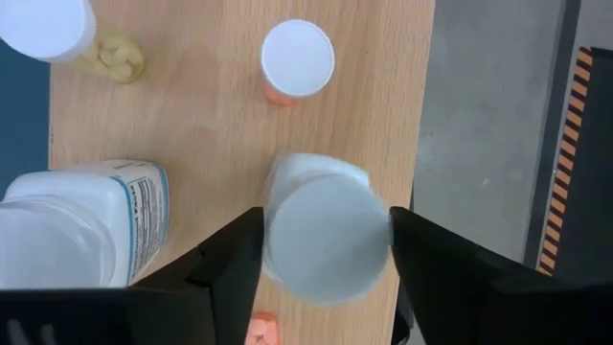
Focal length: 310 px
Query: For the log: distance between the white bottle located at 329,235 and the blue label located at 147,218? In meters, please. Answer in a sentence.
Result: They're about 0.083 metres apart.
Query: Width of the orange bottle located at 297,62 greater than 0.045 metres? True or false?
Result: False.
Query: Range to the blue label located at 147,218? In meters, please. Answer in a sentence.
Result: Its depth is about 0.131 metres.
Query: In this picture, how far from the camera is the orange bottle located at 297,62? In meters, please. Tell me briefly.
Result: About 0.108 metres.
